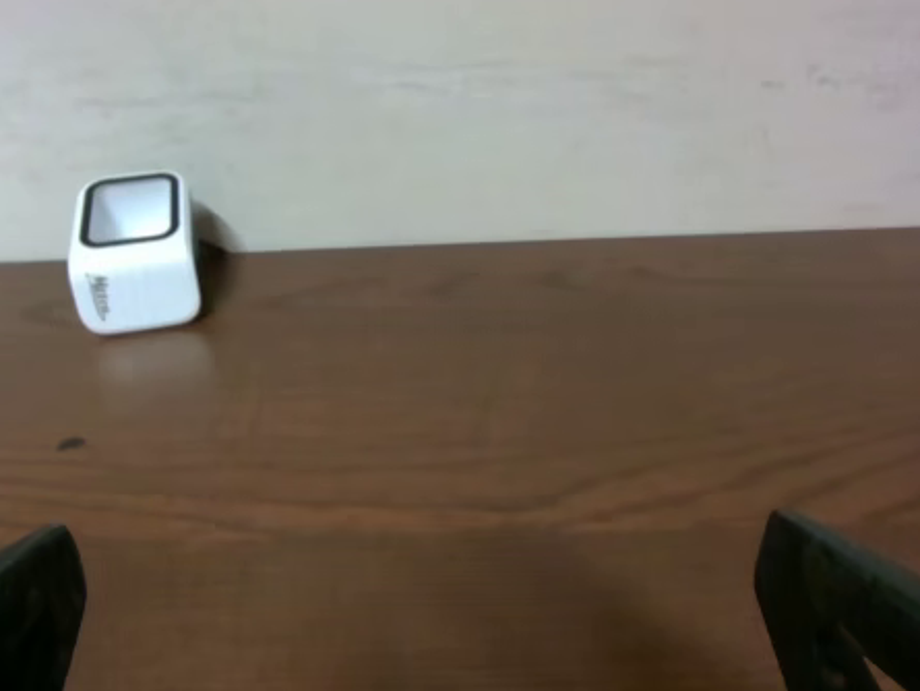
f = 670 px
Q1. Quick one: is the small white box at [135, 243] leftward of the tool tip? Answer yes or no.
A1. Yes.

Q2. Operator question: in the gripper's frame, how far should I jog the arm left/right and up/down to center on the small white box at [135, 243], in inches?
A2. left by 7.7, down by 2.6

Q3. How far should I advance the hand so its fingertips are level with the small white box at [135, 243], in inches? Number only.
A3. 15.2

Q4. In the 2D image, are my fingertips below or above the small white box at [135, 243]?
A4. Below.

